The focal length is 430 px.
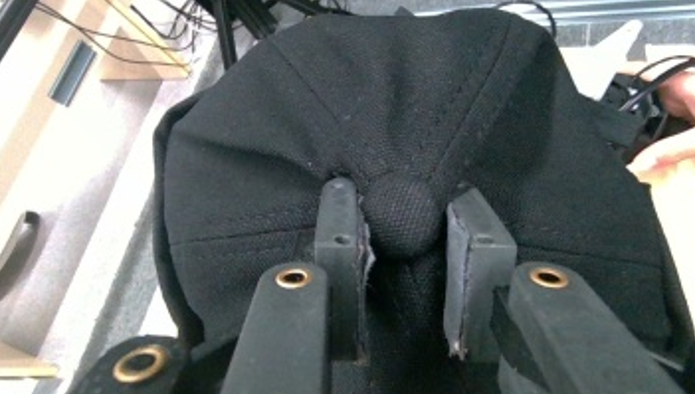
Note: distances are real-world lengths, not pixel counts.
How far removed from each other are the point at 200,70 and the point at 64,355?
1.14 m

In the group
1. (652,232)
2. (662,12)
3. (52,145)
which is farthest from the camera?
(52,145)

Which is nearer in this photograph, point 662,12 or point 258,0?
point 662,12

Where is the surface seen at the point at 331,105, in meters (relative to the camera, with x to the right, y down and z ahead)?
(-0.004, -0.026, 0.123)

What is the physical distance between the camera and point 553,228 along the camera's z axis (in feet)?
0.36

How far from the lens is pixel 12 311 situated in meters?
1.64

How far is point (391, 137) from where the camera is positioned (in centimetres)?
11.2

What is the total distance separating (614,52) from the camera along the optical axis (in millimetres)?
323

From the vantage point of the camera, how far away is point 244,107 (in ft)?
0.45

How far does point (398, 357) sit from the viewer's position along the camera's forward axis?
0.10 m

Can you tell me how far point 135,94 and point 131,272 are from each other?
31.52 inches

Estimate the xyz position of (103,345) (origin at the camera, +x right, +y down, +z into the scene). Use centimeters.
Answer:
(-80.2, 48.9, 143.0)

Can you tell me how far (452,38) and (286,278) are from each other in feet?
0.32

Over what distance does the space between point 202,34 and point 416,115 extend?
6.354 feet

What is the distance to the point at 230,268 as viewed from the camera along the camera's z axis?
0.12 meters

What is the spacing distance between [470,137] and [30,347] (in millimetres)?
1910

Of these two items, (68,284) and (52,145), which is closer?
(52,145)

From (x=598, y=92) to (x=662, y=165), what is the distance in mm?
94

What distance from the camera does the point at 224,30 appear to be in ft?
4.79

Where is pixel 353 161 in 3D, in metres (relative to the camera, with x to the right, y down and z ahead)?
(0.002, -0.009, 0.110)

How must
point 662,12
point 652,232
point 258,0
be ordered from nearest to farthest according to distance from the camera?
point 652,232 → point 662,12 → point 258,0

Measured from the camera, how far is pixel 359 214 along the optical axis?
94 mm

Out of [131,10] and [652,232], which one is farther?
[131,10]
